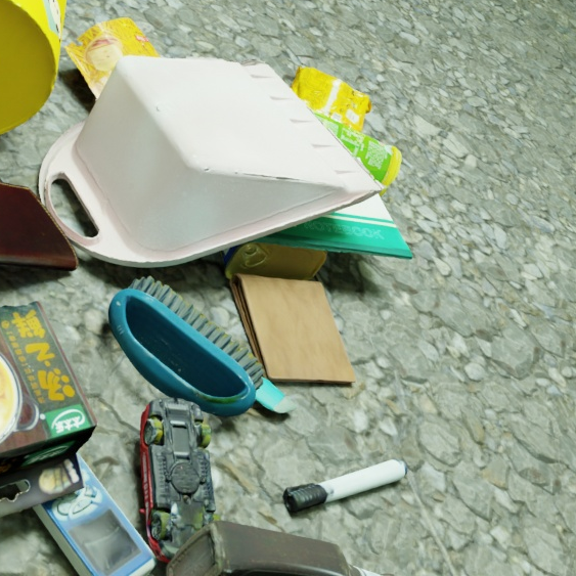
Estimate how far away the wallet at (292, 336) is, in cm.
87.4
